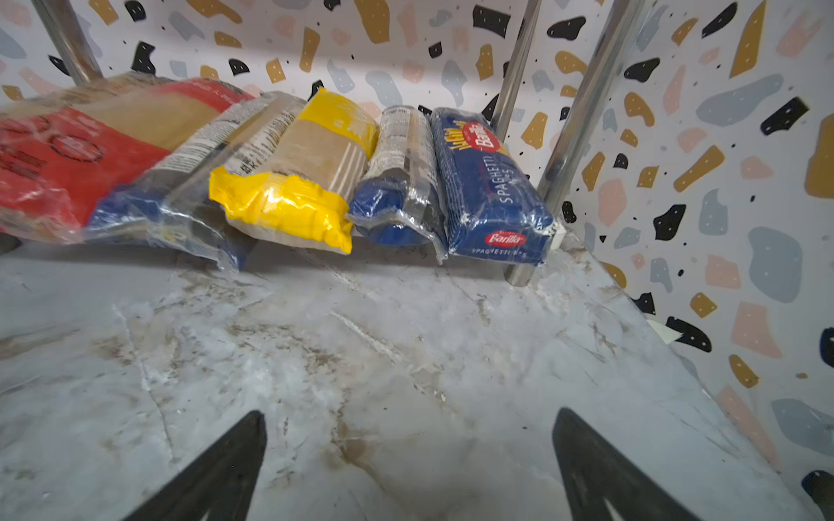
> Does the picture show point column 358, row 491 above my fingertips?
No.
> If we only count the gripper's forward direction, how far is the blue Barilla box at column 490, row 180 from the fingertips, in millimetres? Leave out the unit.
150
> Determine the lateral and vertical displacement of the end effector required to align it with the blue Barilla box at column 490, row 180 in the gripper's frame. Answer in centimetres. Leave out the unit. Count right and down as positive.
6.0, -3.9
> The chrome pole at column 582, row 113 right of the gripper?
Yes.
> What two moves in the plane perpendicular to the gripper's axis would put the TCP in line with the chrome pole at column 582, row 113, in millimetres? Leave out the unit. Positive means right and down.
125, -80
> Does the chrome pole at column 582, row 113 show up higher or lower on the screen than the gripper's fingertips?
Higher.
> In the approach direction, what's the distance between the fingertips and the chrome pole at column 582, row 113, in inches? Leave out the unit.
6.5
